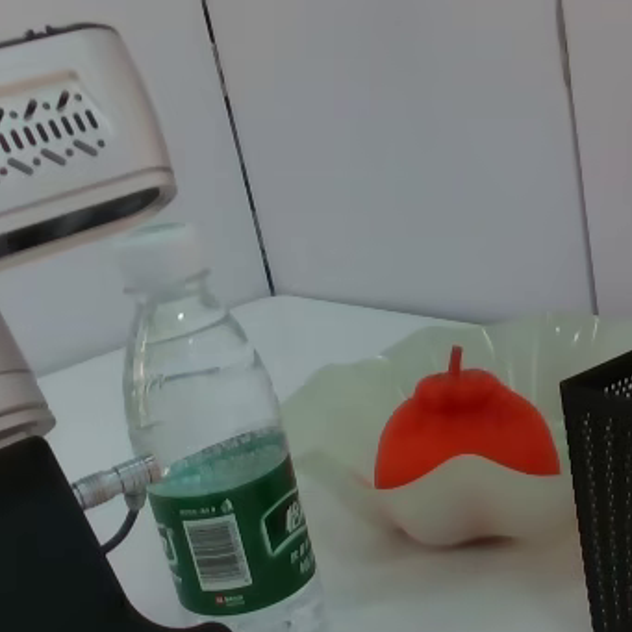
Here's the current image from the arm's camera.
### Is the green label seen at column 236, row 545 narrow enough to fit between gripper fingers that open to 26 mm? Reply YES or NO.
NO.

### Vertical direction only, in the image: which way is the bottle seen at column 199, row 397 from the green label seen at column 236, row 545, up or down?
Up.

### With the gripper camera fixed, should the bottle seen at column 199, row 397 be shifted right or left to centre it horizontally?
Right.

